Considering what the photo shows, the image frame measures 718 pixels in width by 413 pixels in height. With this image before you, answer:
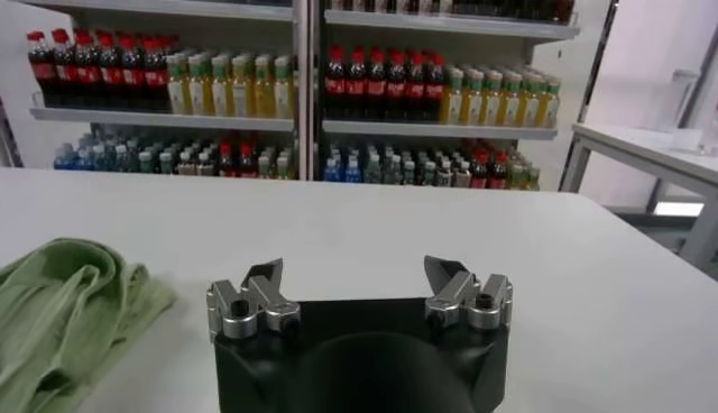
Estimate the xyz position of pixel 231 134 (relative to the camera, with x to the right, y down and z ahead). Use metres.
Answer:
(-0.548, -0.319, 1.543)

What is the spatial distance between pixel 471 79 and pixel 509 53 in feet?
1.439

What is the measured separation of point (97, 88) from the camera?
126.2cm

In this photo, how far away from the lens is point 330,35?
1.474 metres

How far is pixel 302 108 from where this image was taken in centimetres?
120.4

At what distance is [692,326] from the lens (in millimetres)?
317

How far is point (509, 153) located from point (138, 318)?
157.3 cm

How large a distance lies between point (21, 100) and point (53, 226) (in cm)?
147.5

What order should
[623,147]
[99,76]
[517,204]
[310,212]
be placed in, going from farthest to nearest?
[99,76] → [623,147] → [517,204] → [310,212]

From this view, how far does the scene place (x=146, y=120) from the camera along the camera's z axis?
4.184 ft

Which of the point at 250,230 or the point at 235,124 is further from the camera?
the point at 235,124

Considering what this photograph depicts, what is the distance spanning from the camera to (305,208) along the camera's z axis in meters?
0.486

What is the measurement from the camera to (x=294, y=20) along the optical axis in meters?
1.143

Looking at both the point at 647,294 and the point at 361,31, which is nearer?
the point at 647,294

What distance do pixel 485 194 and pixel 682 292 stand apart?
264 millimetres

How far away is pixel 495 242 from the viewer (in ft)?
1.414

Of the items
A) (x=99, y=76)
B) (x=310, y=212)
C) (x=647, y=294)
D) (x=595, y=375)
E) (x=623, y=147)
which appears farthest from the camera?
(x=99, y=76)

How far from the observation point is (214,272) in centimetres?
34.6

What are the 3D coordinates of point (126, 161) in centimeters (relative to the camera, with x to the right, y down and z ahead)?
(-86.4, -18.2, 134.6)

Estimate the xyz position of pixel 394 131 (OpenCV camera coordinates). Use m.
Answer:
(0.112, -0.285, 1.341)

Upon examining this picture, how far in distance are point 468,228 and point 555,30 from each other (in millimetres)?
1172

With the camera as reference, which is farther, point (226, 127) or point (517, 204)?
point (226, 127)

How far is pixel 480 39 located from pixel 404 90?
515mm
